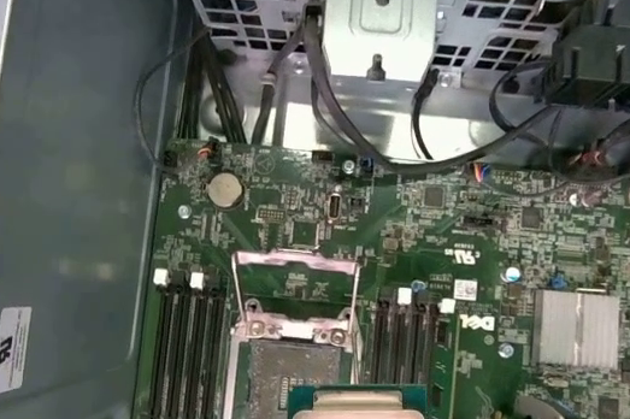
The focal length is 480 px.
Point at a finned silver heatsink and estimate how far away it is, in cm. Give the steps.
Position in the image: (576, 323)
Opposite edges: (535, 327), (618, 332)
Apparent size = √((618 − 535)² + (332 − 327)²) = 83 px
True size ≈ 4.6 cm
Distance = focal length × true size / apparent size = 480 × 4.6 / 83 = 26.6 cm
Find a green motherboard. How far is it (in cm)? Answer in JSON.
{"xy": [442, 271], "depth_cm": 27.9}
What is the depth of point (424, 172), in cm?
27.7
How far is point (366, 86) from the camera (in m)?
0.214
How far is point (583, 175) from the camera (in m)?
0.276
